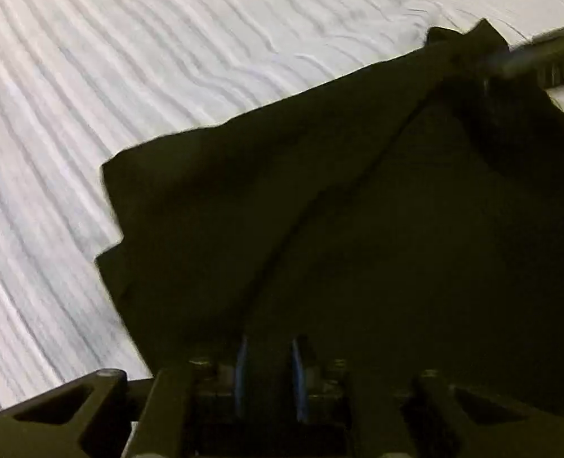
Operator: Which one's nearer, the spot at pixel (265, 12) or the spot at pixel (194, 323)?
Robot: spot at pixel (194, 323)
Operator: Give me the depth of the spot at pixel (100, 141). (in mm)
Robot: 215
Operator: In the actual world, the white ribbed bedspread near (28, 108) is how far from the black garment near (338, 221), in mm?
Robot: 197
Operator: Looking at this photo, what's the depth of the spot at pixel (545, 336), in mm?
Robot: 208
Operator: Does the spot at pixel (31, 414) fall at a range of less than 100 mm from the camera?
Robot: yes
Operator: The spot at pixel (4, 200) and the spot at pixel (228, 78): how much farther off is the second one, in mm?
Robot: 42
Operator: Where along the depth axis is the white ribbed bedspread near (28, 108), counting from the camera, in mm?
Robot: 218
